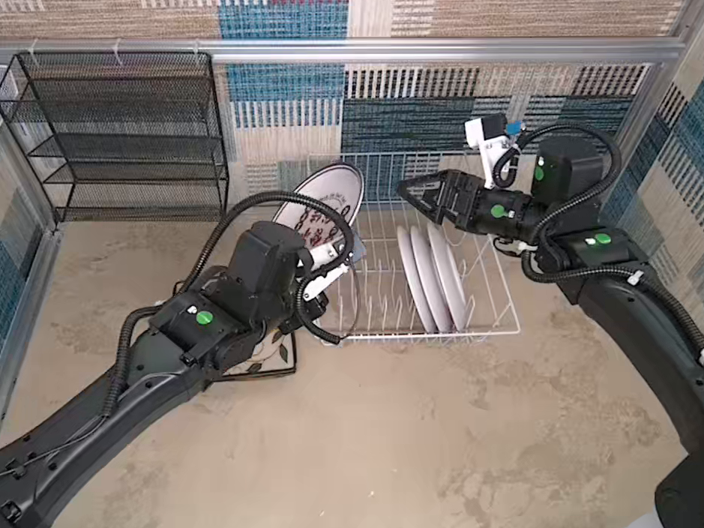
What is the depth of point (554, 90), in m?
1.06
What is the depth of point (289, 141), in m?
1.14
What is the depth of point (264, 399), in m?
0.95
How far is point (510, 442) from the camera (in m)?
0.90
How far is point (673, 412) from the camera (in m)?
0.49
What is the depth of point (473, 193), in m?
0.67
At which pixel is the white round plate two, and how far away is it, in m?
(417, 292), 0.897 m
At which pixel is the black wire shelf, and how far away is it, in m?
(121, 136), 1.121 m
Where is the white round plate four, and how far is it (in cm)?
(445, 262), 93.2 cm
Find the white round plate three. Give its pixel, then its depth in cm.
(427, 267), 92.0 cm
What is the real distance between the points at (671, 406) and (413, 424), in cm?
47.7
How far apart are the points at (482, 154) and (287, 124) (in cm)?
51.1
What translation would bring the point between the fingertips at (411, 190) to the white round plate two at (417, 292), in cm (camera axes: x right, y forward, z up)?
3.6, 13.8, -14.2
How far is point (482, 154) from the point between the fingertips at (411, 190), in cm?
10.6
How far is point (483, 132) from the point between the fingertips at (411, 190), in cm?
11.8
